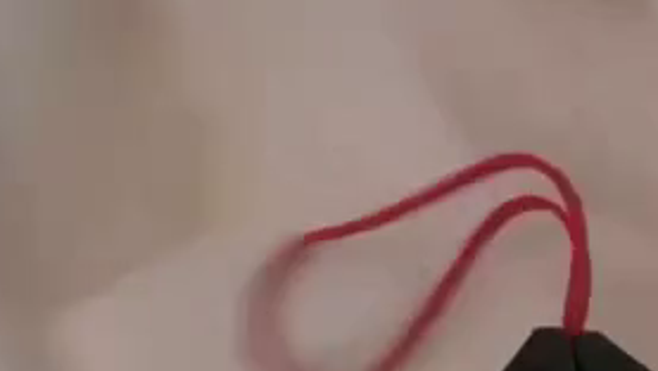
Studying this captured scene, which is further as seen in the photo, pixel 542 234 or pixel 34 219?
pixel 34 219

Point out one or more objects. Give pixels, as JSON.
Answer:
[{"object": "red rubber band", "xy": [424, 267]}]

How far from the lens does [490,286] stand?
13.8 centimetres

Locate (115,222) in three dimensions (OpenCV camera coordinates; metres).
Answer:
(-0.043, 0.008, 0.172)

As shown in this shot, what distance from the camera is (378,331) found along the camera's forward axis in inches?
5.63

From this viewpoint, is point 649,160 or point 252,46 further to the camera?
point 252,46

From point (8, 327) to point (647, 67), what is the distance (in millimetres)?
139

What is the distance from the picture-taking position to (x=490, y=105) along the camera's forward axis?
0.148m

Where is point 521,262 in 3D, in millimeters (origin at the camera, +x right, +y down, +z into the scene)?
(35, 14, 137)

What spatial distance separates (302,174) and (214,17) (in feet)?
0.143

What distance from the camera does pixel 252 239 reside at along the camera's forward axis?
6.26 inches

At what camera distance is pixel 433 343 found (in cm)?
13.9

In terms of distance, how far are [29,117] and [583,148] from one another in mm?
123

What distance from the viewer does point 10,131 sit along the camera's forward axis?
190 mm

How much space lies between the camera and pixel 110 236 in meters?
0.172

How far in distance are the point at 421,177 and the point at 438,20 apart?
0.110ft

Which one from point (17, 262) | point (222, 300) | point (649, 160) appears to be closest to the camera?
point (649, 160)

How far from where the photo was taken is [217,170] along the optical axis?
0.167 m
